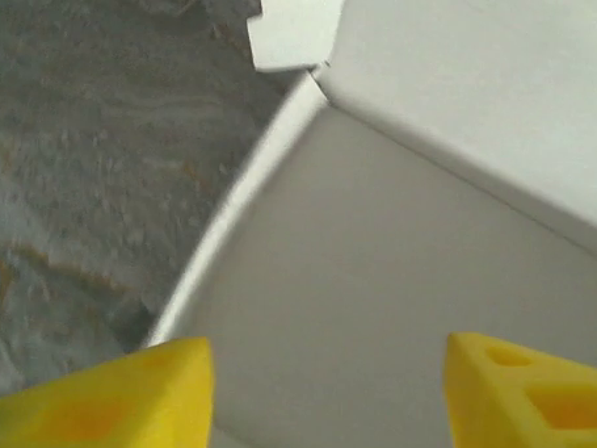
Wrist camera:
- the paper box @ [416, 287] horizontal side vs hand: right
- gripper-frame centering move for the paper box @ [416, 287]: right 4 centimeters / down 6 centimeters
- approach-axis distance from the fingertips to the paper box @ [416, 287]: 10 centimeters
